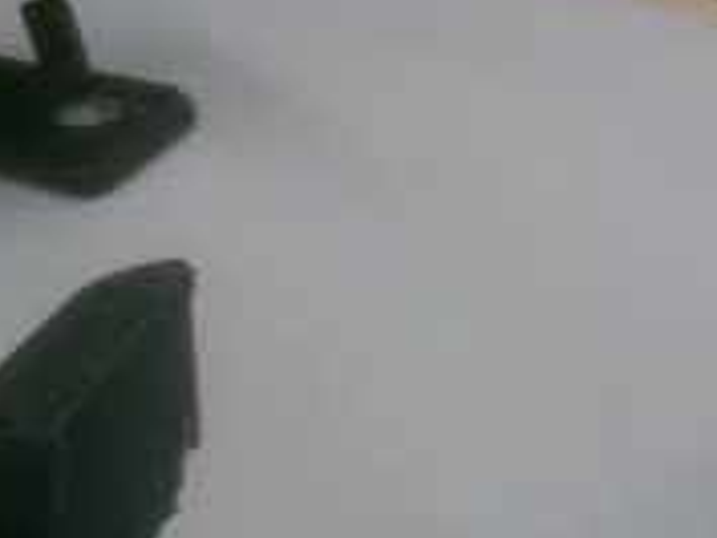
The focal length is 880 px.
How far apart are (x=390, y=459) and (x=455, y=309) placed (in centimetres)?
6.5

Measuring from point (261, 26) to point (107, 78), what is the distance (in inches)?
4.02

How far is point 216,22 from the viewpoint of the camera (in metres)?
0.479

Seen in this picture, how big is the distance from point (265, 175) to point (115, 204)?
0.189ft

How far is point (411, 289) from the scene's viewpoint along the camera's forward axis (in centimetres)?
29.4

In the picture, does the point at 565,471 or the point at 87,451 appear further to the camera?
the point at 565,471

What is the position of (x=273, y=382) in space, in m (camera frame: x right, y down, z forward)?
(-0.024, 0.033, 0.261)

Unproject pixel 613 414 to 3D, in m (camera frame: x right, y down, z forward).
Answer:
(0.073, 0.041, 0.247)

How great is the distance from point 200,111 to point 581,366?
217 mm

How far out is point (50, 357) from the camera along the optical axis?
0.247 feet

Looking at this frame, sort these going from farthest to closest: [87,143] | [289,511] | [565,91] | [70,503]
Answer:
[565,91] > [87,143] > [289,511] > [70,503]

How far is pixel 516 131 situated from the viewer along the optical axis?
14.95 inches

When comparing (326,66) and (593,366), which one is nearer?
(593,366)

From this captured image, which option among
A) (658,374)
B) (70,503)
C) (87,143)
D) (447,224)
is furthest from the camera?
(87,143)

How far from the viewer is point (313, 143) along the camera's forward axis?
1.223ft

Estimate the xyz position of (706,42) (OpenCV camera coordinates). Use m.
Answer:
(0.186, -0.121, 0.455)

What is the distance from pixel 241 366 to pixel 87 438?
19.7 cm

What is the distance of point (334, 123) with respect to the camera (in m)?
0.388

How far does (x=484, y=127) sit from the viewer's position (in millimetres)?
382

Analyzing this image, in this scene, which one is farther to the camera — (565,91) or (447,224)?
(565,91)

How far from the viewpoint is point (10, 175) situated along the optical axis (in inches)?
14.00

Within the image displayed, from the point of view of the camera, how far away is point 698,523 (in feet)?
0.709

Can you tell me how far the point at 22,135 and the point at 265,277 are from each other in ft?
0.442
